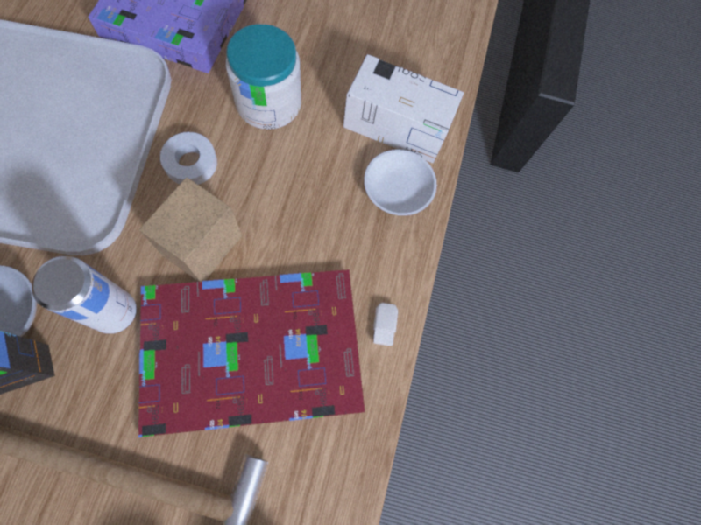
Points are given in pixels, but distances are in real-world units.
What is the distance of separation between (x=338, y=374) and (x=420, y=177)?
0.281 metres

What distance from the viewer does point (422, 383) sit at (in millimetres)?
1242

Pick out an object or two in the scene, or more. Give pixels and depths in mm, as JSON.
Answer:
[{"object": "book", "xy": [247, 353], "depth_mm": 570}, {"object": "plug", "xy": [385, 324], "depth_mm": 592}, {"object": "can", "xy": [82, 295], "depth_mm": 460}, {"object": "box", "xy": [400, 108], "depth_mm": 614}]

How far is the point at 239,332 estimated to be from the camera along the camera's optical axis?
57.7 centimetres

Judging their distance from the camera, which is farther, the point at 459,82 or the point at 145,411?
the point at 459,82

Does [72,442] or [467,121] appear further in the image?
[467,121]

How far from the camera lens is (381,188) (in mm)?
657

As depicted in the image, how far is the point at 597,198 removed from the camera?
1.439 meters

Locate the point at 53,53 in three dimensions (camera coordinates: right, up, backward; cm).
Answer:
(-41.2, 28.9, -68.6)

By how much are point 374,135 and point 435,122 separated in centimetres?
9.5

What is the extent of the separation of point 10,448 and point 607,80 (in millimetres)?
1754

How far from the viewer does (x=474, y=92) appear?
2.362 feet

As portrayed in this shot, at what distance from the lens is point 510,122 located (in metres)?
1.336

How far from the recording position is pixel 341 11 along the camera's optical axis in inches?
29.42

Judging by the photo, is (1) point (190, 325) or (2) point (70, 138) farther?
(2) point (70, 138)

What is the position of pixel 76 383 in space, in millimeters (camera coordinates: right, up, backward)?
(-310, -137, -560)

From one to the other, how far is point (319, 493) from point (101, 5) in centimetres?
68.8

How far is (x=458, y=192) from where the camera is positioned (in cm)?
141.2
